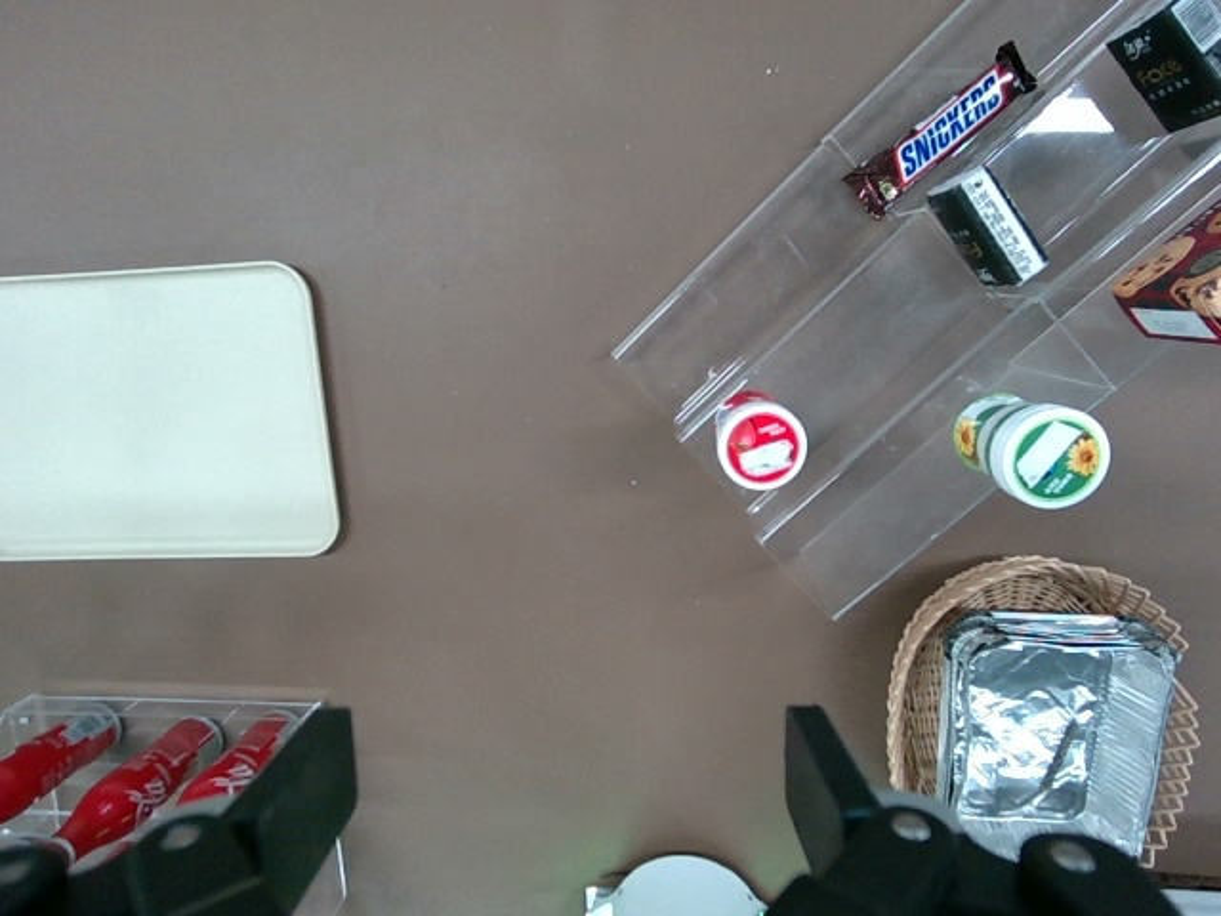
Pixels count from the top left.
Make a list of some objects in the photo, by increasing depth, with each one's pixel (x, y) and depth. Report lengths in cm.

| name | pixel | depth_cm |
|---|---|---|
| white round object | [1052, 457] | 36.6 |
| black small box | [973, 208] | 41.0 |
| white round object | [762, 445] | 42.3 |
| brown chocolate bar | [891, 172] | 48.4 |
| clear acrylic shelf | [878, 336] | 58.2 |
| woven wicker basket | [1048, 584] | 59.9 |

